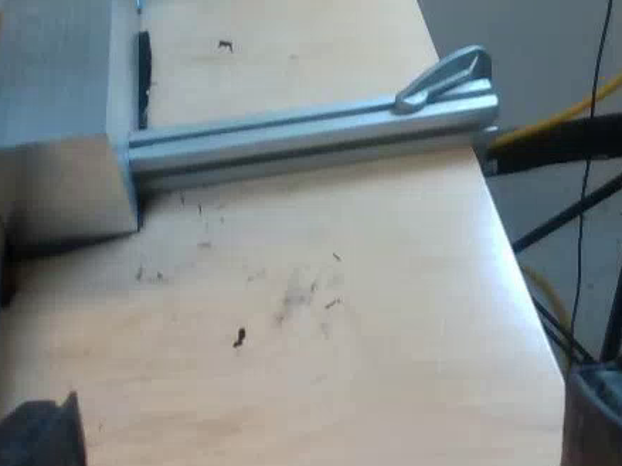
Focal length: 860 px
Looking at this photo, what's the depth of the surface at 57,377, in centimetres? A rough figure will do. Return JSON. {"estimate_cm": 47}
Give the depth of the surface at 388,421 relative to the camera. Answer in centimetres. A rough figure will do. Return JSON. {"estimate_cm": 43}
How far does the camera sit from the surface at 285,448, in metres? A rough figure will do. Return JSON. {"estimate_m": 0.43}
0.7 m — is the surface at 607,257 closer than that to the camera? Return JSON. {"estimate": false}
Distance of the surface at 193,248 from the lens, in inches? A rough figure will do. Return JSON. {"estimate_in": 21}
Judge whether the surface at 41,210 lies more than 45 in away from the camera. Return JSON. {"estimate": false}
